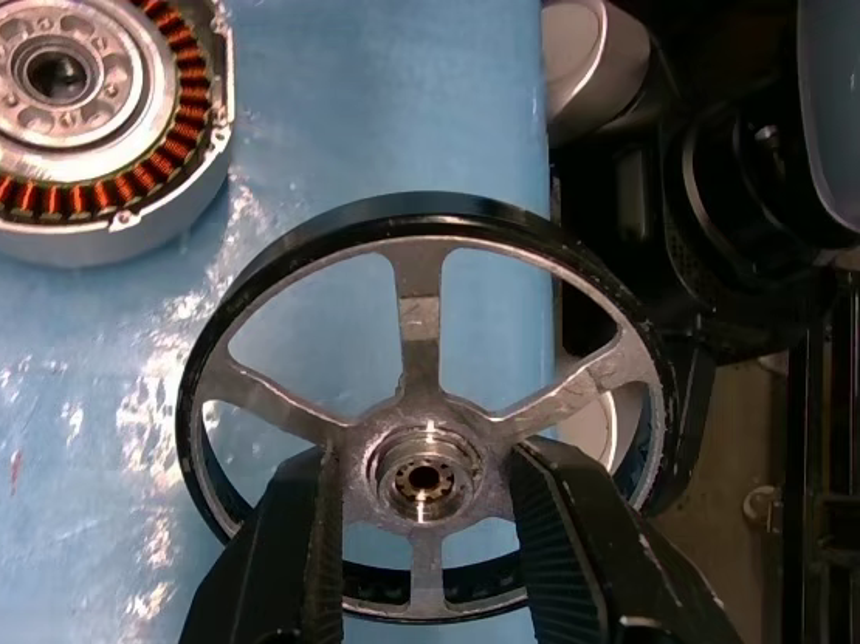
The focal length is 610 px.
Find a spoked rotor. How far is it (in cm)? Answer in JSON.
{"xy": [412, 325], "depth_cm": 9.0}
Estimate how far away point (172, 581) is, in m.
0.167
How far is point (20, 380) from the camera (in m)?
0.161
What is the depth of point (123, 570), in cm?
16.3
